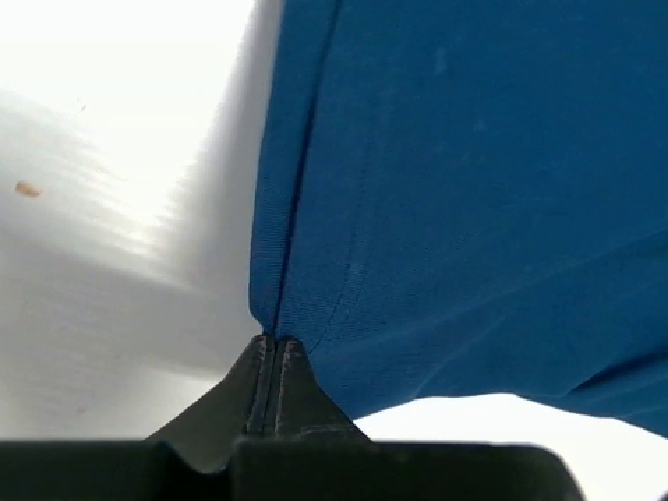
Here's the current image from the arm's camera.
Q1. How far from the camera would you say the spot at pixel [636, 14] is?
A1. 21.0 centimeters

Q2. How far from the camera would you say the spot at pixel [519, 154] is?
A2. 21.7 centimeters

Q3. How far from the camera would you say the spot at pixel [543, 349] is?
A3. 26.4 centimeters

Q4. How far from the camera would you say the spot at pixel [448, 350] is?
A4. 24.1 centimeters

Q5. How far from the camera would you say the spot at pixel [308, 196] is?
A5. 19.2 centimeters

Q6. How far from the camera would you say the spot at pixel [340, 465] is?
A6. 3.3 centimeters

